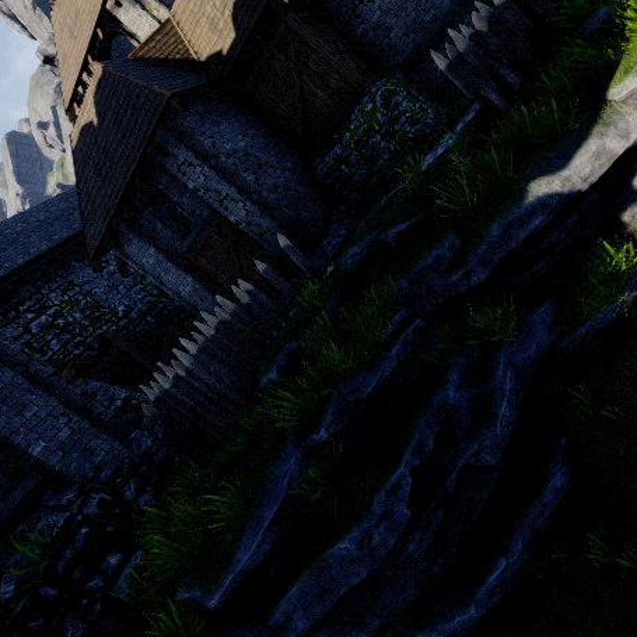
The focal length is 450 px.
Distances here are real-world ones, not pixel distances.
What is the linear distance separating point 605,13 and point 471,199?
4.00 metres

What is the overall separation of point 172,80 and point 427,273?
31.7ft

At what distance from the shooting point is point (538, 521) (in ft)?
23.4

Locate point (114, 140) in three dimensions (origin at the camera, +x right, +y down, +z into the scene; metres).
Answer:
(-6.08, -5.38, 13.40)

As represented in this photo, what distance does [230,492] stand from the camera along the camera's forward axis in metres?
7.17

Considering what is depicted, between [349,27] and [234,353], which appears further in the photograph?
[349,27]

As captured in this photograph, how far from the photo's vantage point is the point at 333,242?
1252 centimetres

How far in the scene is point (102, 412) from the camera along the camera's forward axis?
982 centimetres

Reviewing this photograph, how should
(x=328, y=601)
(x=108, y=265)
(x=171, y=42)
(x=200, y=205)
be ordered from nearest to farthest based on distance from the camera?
1. (x=328, y=601)
2. (x=200, y=205)
3. (x=171, y=42)
4. (x=108, y=265)

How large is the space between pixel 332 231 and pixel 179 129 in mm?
5051

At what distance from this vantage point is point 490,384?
7112 millimetres

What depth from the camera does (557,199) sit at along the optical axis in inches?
278

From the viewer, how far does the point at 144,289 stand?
27.4m

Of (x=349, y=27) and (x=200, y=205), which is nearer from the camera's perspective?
(x=200, y=205)

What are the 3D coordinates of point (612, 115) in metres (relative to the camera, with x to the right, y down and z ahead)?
(4.86, -3.36, 6.87)

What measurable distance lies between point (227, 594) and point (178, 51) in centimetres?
1519

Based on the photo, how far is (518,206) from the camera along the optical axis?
7.22 m

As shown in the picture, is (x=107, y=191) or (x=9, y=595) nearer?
(x=9, y=595)

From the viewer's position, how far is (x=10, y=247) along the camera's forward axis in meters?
23.5

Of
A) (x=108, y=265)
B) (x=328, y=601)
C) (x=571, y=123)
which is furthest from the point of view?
(x=108, y=265)

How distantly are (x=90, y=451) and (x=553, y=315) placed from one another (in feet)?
29.8

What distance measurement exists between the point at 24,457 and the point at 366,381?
21.0ft

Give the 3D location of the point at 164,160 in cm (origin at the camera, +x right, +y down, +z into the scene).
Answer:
(-434, -455, 1269)
